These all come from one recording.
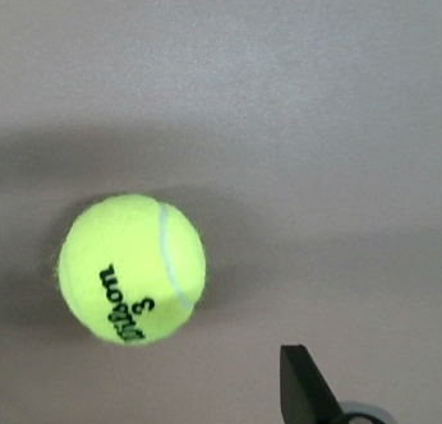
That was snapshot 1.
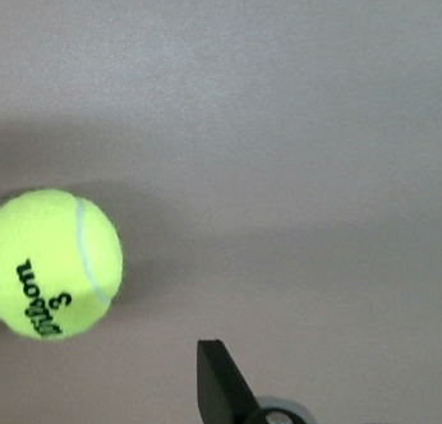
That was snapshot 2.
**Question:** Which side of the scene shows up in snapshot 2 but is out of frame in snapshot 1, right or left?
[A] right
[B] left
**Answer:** A

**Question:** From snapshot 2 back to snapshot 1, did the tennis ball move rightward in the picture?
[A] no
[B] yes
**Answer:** B

